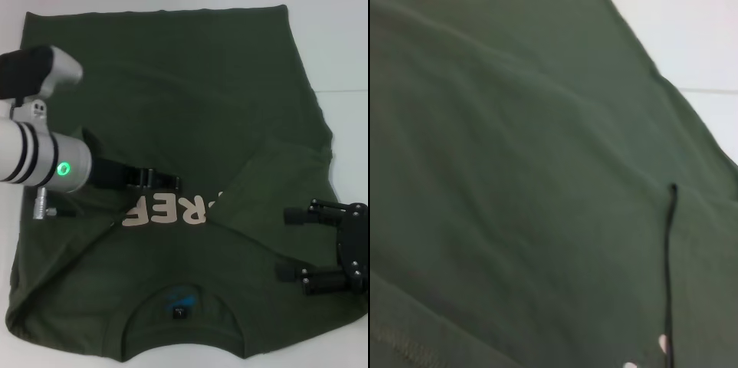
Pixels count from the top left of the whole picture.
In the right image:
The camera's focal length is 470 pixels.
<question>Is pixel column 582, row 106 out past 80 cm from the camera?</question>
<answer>nope</answer>
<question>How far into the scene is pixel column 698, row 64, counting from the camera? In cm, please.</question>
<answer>53.0 cm</answer>
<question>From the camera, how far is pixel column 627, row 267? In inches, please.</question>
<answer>11.8 in</answer>
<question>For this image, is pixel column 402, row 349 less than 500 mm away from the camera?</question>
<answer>yep</answer>
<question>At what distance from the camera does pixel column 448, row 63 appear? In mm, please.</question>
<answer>331 mm</answer>
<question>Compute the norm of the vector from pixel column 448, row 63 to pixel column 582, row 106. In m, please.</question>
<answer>0.111 m</answer>
